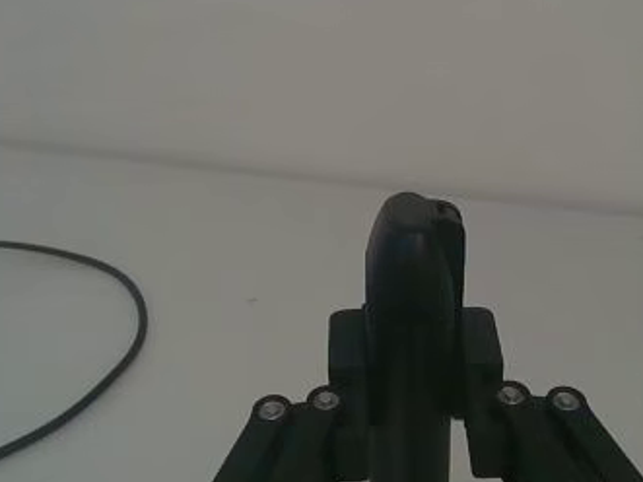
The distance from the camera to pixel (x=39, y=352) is 40 cm.
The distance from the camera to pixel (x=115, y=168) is 57 cm.
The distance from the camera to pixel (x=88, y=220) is 51 cm.
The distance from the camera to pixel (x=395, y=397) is 16 cm.
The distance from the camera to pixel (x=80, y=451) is 34 cm.
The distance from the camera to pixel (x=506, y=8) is 52 cm.
